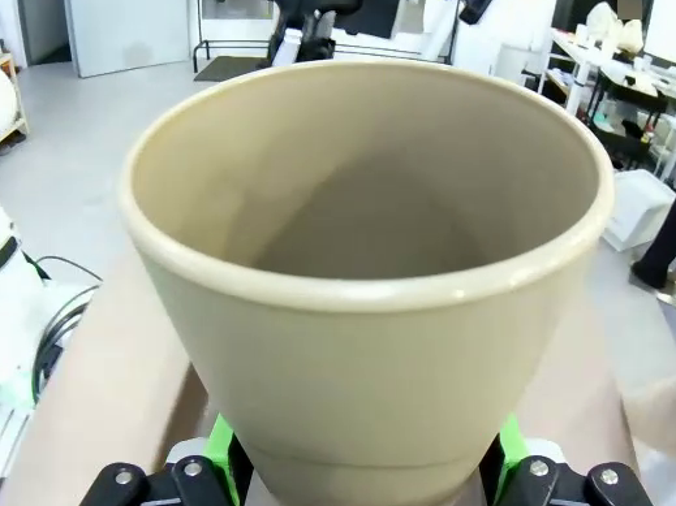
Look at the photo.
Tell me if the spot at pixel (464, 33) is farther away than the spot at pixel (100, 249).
Yes.

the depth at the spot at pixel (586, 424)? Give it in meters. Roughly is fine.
0.4 m.

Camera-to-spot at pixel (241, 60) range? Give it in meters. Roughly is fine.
3.7 m.

